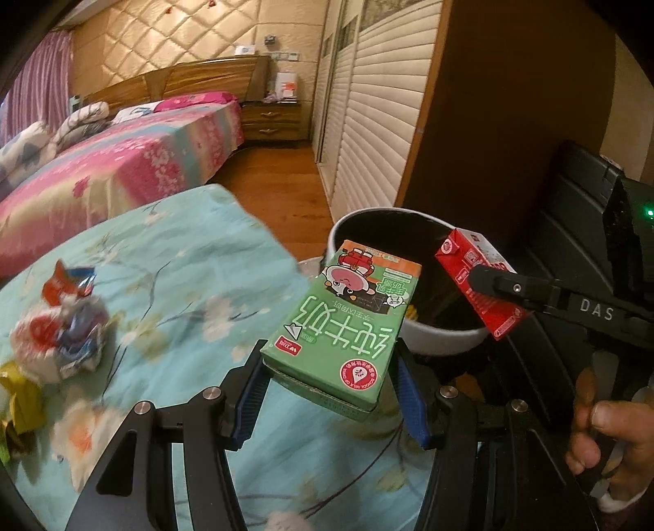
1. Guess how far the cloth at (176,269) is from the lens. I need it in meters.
0.213
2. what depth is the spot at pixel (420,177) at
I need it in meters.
0.356
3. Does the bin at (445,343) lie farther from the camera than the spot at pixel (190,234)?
no
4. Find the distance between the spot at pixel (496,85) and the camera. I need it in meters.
0.238
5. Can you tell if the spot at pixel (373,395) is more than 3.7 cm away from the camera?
yes
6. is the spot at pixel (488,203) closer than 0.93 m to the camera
yes
